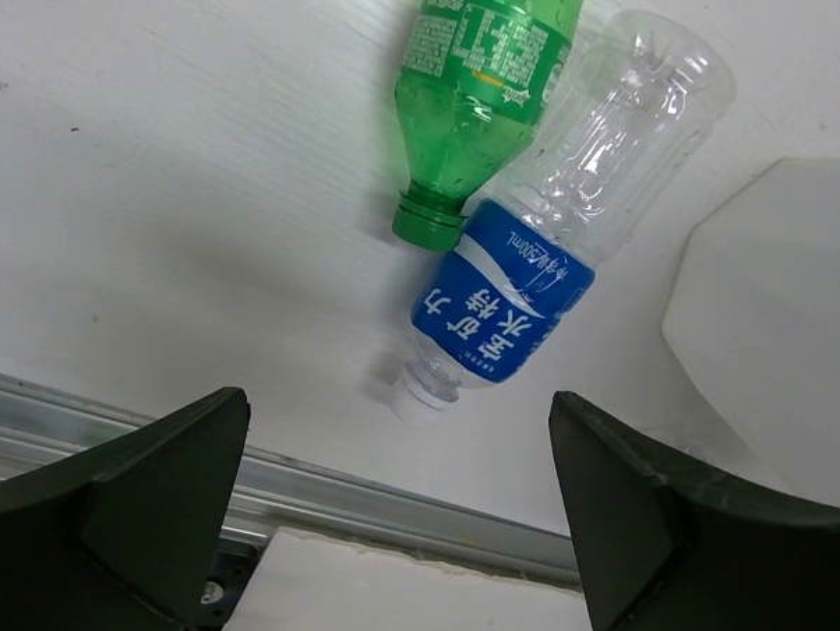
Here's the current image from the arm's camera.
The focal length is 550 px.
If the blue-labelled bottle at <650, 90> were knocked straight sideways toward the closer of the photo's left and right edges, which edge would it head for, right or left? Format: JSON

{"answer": "right"}

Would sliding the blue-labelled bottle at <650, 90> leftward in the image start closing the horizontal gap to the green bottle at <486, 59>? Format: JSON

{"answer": "yes"}

